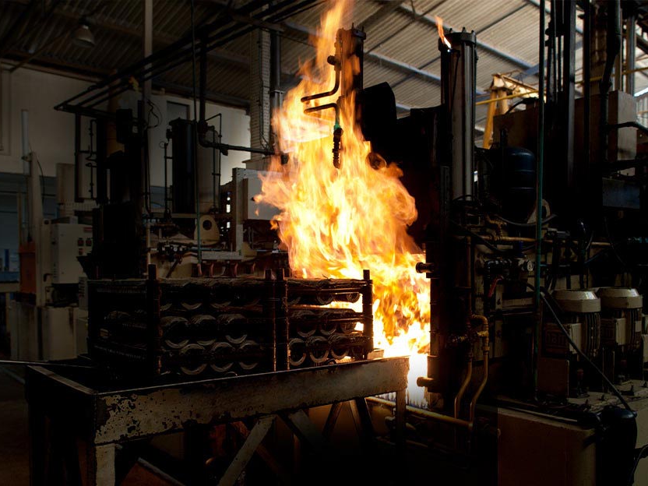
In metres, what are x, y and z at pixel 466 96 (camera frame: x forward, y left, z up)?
(3.86, -1.03, 1.05)

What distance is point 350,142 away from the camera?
4.37 metres

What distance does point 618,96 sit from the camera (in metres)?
4.68

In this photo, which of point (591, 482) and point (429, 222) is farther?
point (429, 222)

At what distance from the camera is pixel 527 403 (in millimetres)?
3345

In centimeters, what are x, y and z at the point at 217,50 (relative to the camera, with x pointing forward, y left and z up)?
(1217, 241, 437)

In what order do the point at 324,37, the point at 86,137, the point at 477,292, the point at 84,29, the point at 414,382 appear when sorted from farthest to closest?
the point at 86,137, the point at 84,29, the point at 324,37, the point at 414,382, the point at 477,292

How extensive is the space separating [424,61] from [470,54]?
10.7m

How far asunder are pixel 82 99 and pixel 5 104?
1.58m

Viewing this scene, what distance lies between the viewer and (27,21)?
33.8ft

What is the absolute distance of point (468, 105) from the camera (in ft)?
12.7

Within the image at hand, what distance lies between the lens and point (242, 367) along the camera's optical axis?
2.28 meters

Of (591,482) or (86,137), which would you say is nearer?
(591,482)

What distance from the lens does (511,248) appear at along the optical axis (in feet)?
12.0

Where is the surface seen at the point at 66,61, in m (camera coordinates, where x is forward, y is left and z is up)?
(12.05, 5.77, 4.06)

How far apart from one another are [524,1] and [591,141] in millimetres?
8931

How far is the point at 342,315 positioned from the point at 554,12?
9.95 feet

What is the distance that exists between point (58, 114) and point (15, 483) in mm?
9560

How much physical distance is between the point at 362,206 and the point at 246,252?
111 inches

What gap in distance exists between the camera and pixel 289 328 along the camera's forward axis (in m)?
2.45

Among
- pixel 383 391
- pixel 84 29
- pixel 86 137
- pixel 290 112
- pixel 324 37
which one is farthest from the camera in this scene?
pixel 86 137

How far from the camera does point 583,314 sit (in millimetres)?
3575

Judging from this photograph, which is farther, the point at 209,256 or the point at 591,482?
the point at 209,256
